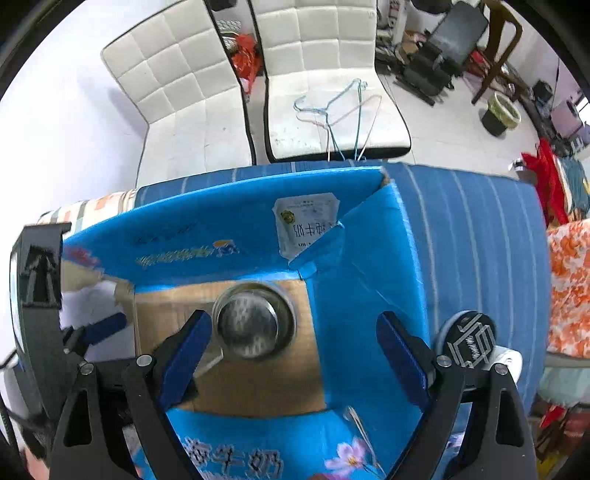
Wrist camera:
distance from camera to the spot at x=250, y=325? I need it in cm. 15.2 cm
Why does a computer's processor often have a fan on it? The fan carries away heat so that the processor doesn't get too hot.
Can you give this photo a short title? Metal container in a blue box
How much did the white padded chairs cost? I can't tell the price of the chairs from the photo.
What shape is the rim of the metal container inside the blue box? Round
